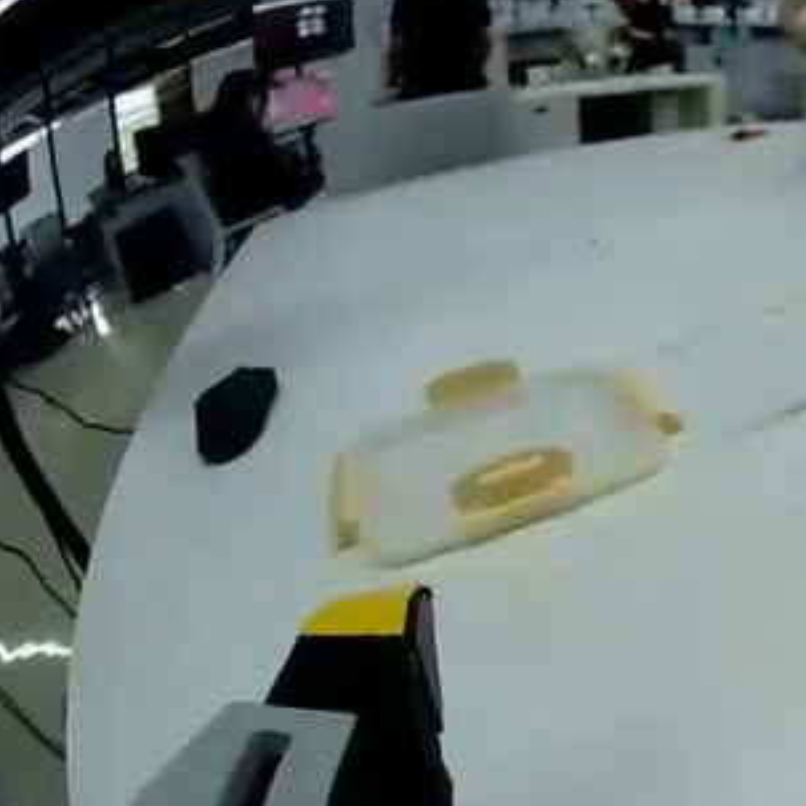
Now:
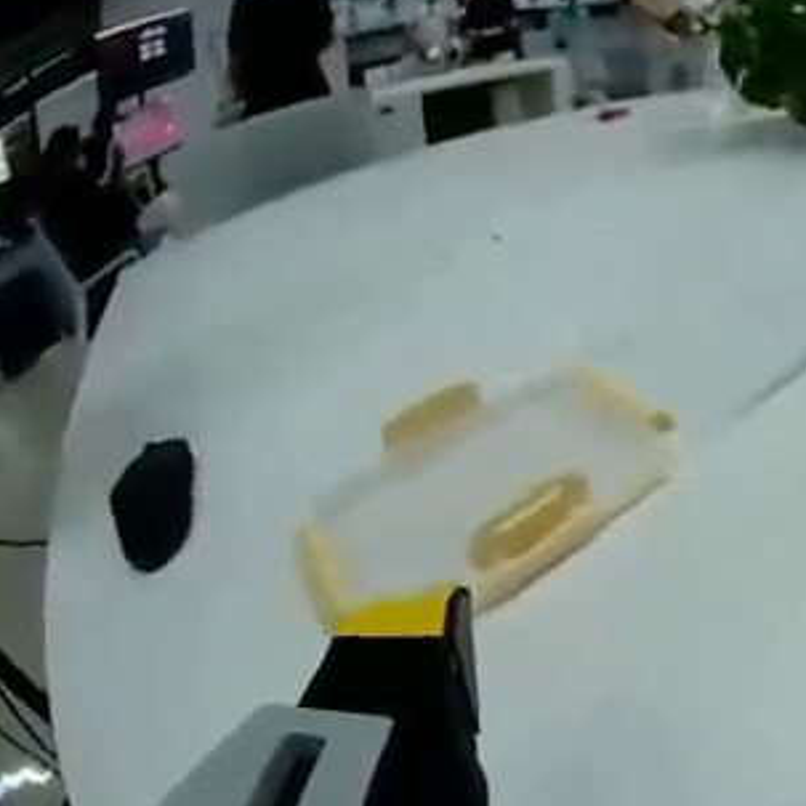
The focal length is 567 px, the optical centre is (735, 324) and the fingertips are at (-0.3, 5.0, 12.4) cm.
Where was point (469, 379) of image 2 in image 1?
[509, 358]
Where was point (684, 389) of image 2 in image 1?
[712, 397]
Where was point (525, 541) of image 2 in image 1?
[504, 495]
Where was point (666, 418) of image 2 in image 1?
[673, 421]
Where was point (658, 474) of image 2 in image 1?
[652, 467]
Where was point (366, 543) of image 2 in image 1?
[392, 474]
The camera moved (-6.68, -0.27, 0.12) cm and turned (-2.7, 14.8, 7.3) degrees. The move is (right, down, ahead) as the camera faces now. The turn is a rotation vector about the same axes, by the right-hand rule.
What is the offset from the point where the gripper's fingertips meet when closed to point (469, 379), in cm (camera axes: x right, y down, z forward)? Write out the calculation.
Match in image 1: (509, 358)
Lens distortion: too large to triangulate
Depth by eye ≈ 32.6 cm
Right of the camera ≈ -16.7 cm
Down from the camera ≈ 3.4 cm
From the fingertips = (right, down, depth) − fingertips = (-16.7, 3.4, 32.6) − (-0.3, 5.0, 12.4) = (-16.4, -1.6, 20.2) cm
Between the fingers? no
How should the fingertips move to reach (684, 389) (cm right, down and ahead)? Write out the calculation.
Match in image 1: (712, 397)
Lens distortion: small
With the camera's turn undone = (712, 397) rotated by (2.7, -14.8, -7.3) degrees = (570, 384)
Disparity in x = 570 − 684 = -114 px
Pixels from centre = 570 − 735 = -165 px
Depth = (focal length × move right − pixels from centre × move ahead) / disparity = (567 × (-6.68) − (-165) × 0.12) / (-114) = (-3787.56 − (-19.8)) / (-114) = -3767.76 / (-114) = 33.1 cm
Right of the camera = (x − centre x) × depth / focal length = (684 − 735) × 33.1 / 567 = -3.0 cm
Down from the camera = (y − centre y) × depth / focal length = (389 − 324) × 33.1 / 567 = 3.8 cm
From the fingertips = (right, down, depth) − fingertips = (-3.0, 3.8, 33.1) − (-0.3, 5.0, 12.4) = (-2.7, -1.2, 20.7) cm
Between the fingers? no
